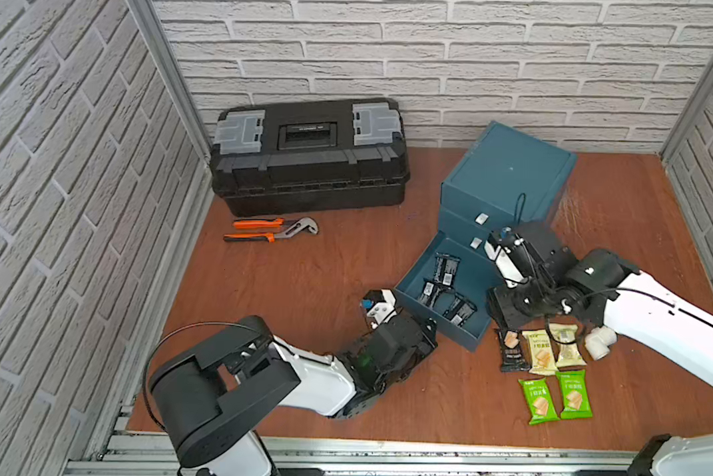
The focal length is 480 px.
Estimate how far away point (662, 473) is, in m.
0.63
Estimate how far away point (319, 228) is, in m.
1.07
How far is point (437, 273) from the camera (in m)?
0.99
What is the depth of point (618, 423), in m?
0.83
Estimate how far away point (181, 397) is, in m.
0.47
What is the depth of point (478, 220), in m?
0.86
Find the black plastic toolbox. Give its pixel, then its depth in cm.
(298, 157), 98.7 cm
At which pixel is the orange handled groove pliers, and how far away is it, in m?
(279, 227), 1.075 m
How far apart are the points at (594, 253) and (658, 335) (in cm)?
11.9
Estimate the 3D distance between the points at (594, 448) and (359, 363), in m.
0.43
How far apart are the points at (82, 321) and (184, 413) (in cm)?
48.8
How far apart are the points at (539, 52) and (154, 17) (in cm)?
80.1
